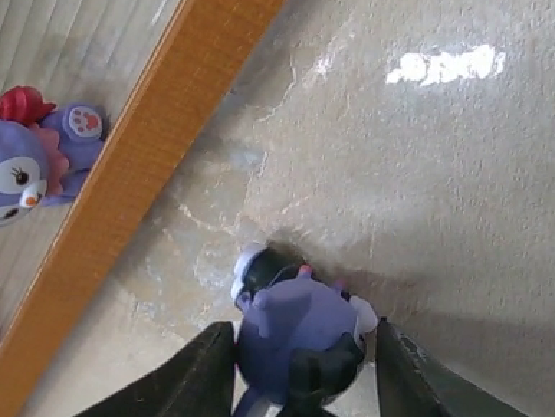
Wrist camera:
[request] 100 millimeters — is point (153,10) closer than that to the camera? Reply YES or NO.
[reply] NO
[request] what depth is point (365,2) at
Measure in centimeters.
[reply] 14.6
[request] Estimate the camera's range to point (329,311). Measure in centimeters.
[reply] 13.4
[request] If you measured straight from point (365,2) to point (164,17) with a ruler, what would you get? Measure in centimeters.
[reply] 7.0
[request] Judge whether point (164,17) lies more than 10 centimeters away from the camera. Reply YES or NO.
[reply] YES
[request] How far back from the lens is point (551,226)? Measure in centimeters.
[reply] 12.6
